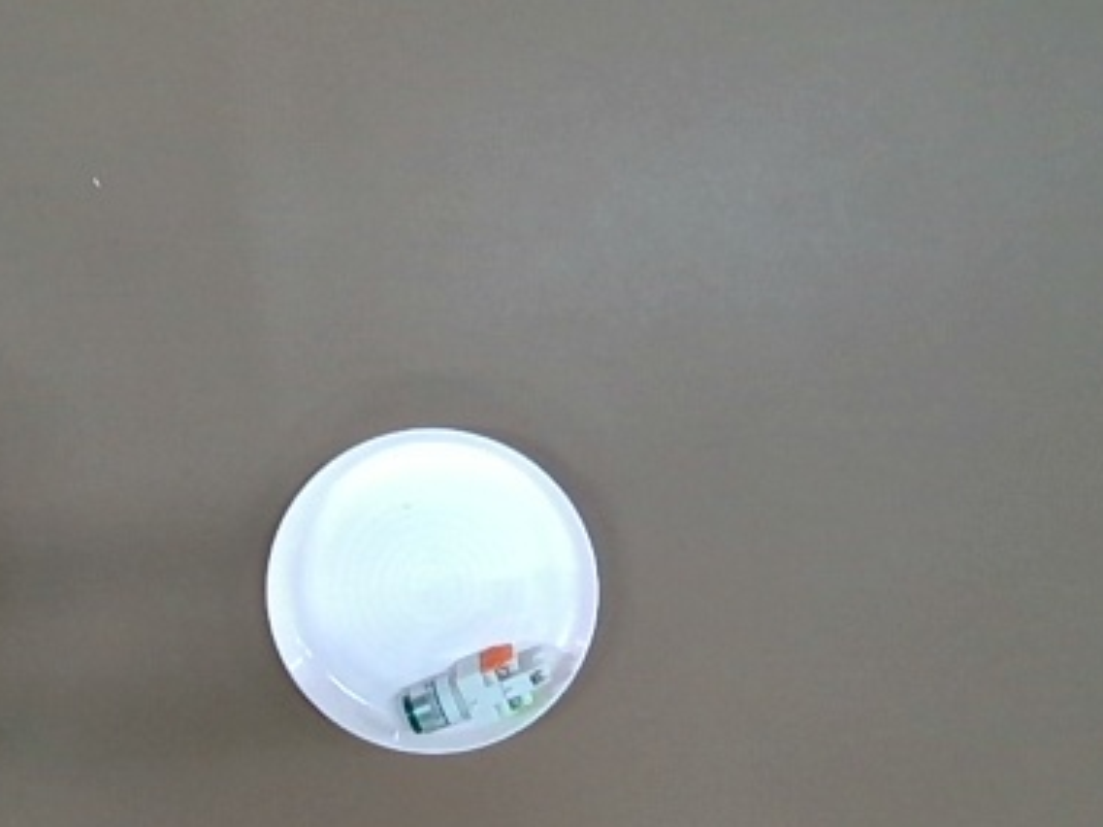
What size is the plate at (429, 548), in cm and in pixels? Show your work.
Physical size ≈ 18.4 cm
Edges: (269, 591), (598, 591)
Size in the image = 598 − 269 = 329 px
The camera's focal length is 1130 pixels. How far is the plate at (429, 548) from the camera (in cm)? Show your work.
Depth = focal length × physical size / size in the image = 1130 × 18.4 / 329 = 63.2 cm
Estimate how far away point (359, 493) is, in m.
0.634
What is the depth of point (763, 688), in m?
0.649
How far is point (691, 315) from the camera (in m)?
0.619
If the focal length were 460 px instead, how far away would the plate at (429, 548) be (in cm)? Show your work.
Depth = focal length × physical size / size in the image = 460 × 18.4 / 329 = 25.7 cm
